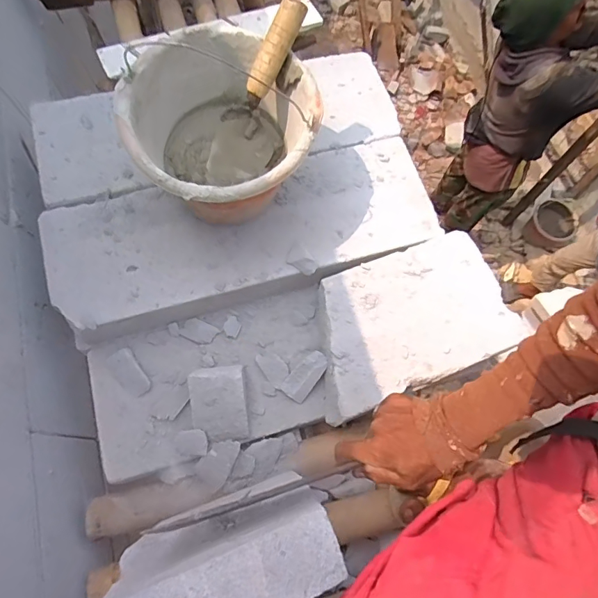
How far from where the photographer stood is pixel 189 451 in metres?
0.638

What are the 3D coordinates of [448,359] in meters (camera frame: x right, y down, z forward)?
(0.209, 0.084, 0.629)

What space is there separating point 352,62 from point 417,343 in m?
0.531

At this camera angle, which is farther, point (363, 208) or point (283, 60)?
point (363, 208)

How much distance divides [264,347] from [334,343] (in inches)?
5.07

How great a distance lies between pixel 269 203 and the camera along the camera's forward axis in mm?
699

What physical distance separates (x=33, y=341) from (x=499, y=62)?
70.97 inches

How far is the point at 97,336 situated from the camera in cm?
68.3

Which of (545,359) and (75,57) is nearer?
(545,359)

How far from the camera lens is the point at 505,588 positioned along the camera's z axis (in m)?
0.277

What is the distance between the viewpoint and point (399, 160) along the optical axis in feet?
2.456

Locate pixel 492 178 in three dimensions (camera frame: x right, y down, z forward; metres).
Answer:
(0.928, -0.578, 2.148)

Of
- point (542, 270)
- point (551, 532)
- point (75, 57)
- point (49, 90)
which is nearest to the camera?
point (551, 532)

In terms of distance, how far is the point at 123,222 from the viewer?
0.678 m

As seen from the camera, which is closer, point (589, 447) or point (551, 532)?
point (551, 532)

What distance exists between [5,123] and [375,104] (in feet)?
2.110

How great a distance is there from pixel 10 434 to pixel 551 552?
0.641 meters

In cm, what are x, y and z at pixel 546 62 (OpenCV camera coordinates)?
(89.2, -85.2, 161.3)

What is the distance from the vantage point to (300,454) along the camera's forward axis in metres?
0.665

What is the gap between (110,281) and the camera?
0.652m

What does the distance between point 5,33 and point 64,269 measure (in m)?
0.587

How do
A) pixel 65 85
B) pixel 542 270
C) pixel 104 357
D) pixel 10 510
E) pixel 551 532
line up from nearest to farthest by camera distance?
pixel 551 532 → pixel 10 510 → pixel 104 357 → pixel 65 85 → pixel 542 270

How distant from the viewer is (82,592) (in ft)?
1.916
